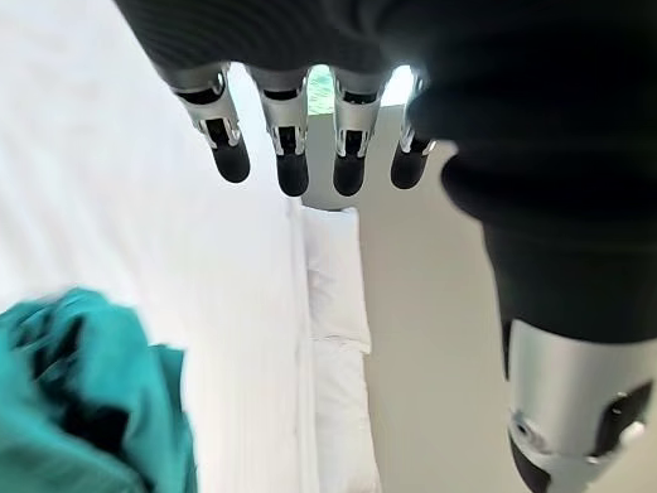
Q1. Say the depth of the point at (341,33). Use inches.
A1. roughly 2.8 in

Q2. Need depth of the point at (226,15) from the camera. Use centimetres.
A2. roughly 7.4 cm

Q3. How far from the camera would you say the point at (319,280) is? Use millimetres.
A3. roughly 1137 mm

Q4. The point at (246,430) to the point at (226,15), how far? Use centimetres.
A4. roughly 69.2 cm

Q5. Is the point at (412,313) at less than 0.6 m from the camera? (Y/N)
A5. N

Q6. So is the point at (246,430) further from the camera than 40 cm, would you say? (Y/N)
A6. Y

